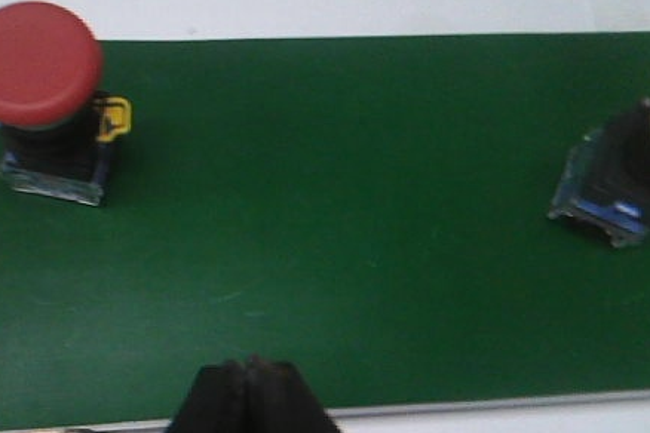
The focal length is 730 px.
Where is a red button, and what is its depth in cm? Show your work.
Position in the image: (30, 60)
Opposite edges: (29, 2), (29, 125)
Apparent span = 125 − 2 = 123 px
Real span ≈ 3.6 cm
Distance from the camera = focal length × real span ÷ apparent span = 730 × 3.6 ÷ 123 = 21.4 cm
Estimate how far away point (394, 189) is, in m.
0.276
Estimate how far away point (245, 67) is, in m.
0.286
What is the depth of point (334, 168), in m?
0.277
